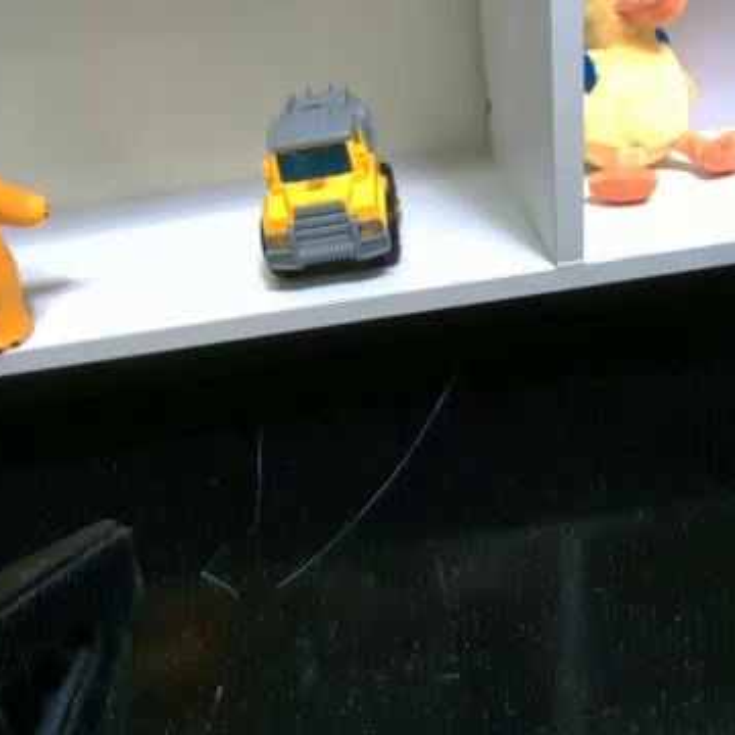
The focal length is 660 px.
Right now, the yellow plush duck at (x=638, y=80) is 12.9 inches from the gripper tips.
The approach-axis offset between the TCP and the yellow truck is 8.5 inches.
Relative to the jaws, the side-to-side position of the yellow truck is 2.0 inches to the left.
